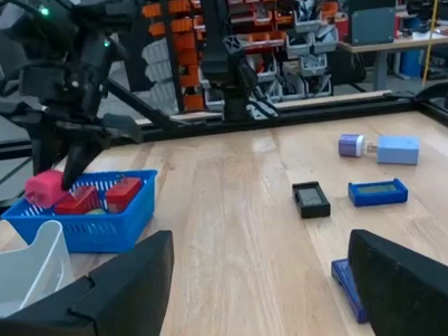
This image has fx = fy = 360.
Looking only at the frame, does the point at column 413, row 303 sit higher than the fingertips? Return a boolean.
false

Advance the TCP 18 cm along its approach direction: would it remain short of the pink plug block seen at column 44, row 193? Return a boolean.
true

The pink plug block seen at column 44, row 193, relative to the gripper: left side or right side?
left

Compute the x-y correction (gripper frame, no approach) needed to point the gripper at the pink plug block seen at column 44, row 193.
left 22.1 cm, down 10.3 cm

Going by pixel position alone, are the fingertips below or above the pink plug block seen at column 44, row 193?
below

